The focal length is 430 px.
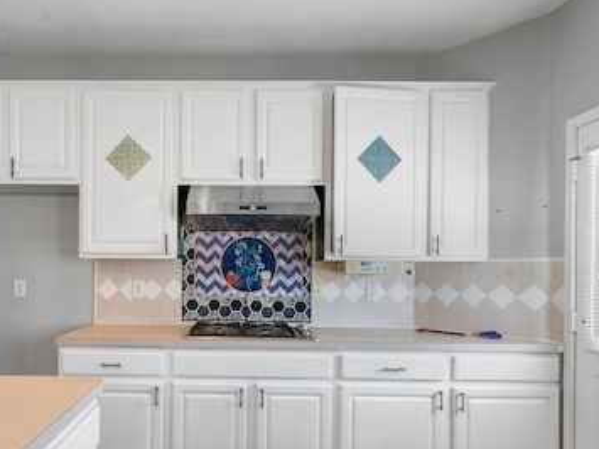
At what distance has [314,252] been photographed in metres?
2.86

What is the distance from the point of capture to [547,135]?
2688 mm

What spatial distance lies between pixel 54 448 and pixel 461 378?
2.07m

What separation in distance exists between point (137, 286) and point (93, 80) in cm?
138

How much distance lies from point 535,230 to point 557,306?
16.8 inches

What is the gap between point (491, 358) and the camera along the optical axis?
2.41 meters

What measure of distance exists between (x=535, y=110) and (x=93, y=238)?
8.60 feet

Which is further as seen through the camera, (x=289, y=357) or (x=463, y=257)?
(x=463, y=257)

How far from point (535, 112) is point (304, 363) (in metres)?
1.90

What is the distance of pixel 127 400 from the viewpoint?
82.6 inches

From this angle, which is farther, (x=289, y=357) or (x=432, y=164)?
(x=432, y=164)

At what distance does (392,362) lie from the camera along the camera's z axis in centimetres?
235

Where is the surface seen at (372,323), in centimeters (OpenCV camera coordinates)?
(46, 68, 294)

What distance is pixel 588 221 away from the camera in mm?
2393

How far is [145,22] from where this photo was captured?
246 cm

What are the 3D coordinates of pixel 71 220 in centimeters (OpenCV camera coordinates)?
(-156, -3, 270)

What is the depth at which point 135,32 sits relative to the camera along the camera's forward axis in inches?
101

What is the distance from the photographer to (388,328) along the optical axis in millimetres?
2913

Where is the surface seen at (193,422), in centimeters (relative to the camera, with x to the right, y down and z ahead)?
(-58, 107, 214)

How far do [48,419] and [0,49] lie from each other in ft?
8.78
